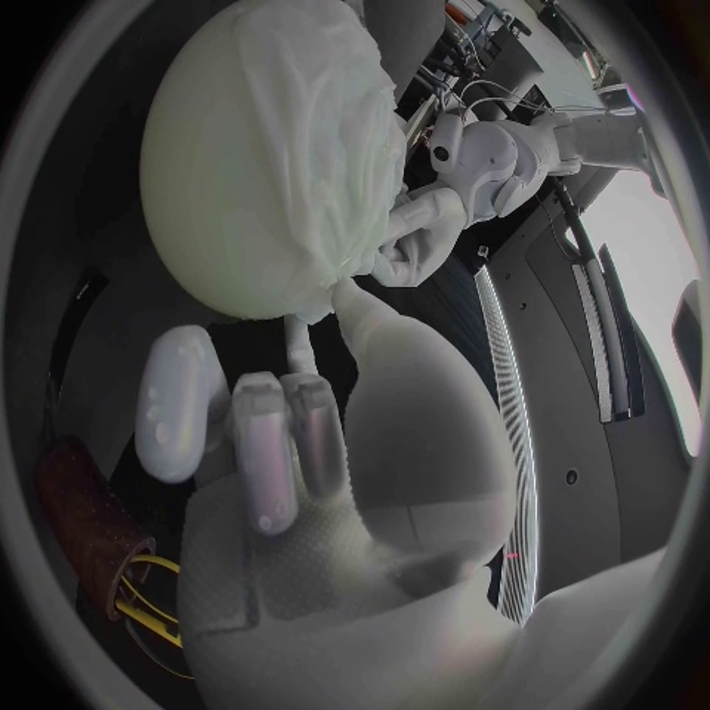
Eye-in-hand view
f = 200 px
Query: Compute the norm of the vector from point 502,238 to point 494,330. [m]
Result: 1.20 m
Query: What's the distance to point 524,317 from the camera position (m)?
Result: 1.45 m
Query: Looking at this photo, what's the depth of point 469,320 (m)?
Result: 1.61 m
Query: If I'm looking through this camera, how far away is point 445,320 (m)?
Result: 1.31 m
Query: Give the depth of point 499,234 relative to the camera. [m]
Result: 2.03 m
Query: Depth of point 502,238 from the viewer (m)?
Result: 2.04 m
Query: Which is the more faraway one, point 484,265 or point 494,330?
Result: point 484,265
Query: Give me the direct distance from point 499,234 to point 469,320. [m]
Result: 1.43 m
